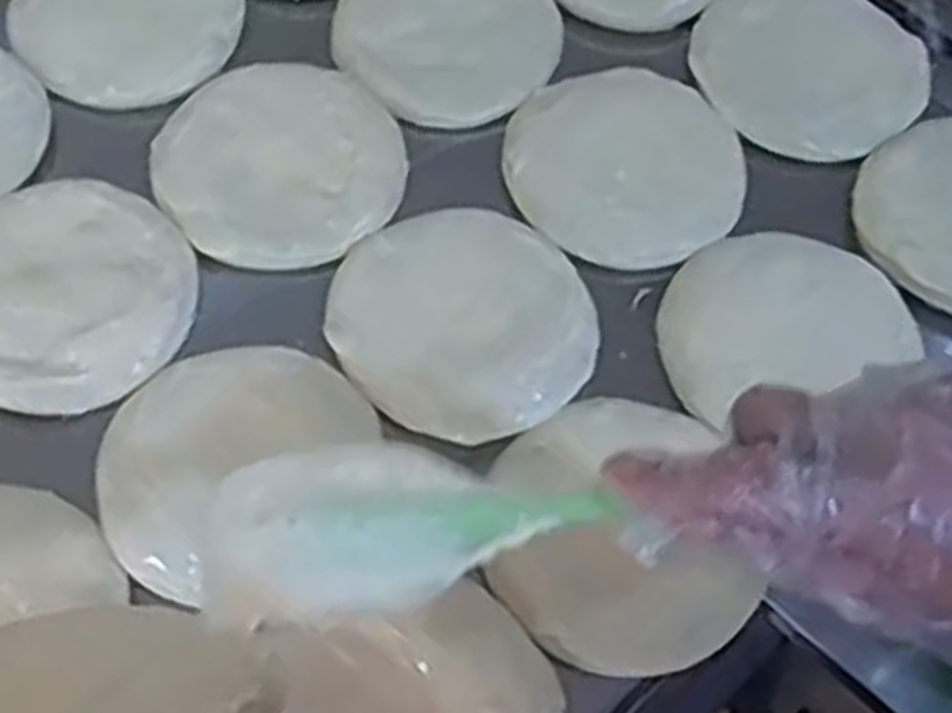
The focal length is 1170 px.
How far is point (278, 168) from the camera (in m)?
0.708
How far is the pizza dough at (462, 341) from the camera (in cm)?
66.1
